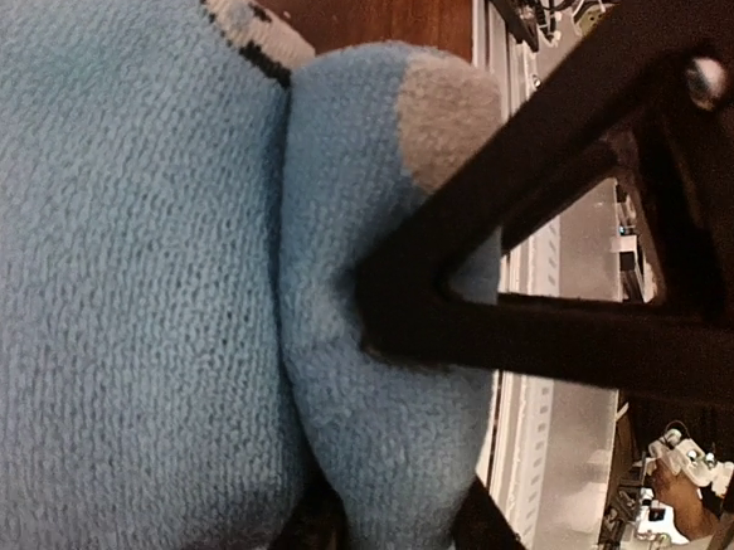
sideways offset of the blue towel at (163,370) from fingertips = 37 millimetres left
